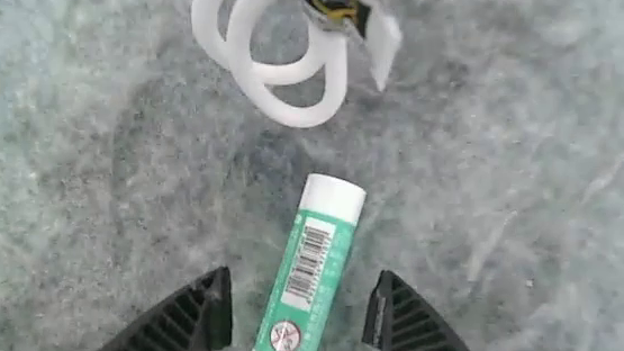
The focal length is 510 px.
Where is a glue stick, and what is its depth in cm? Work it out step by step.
Position in the image: (300, 260)
Edge pixels: (270, 296), (328, 315)
Size in the image = √((328 − 270)² + (315 − 296)²) = 61 px
Physical size ≈ 1.9 cm
Depth = focal length × physical size / size in the image = 510 × 1.9 / 61 = 15.9 cm
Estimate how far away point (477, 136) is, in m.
0.179
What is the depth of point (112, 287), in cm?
16.7
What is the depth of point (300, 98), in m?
0.177
